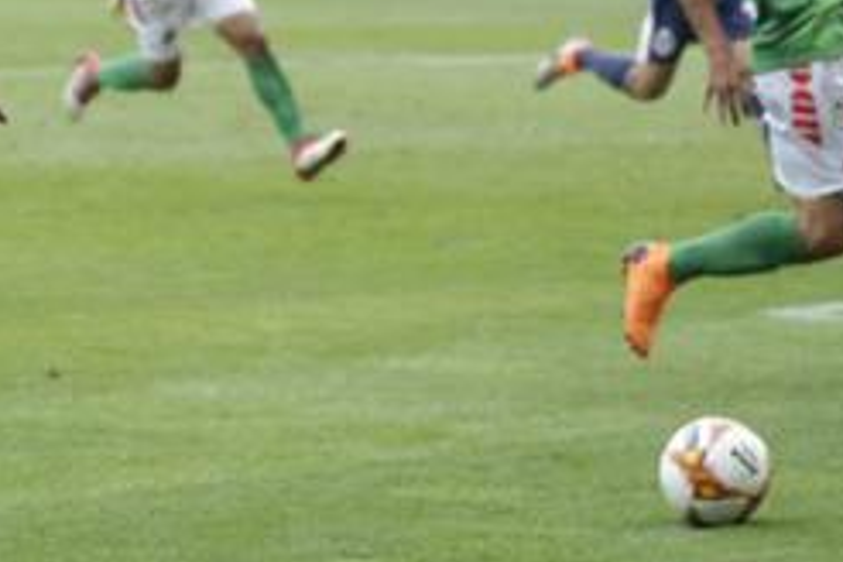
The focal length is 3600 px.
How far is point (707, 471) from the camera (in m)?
8.67
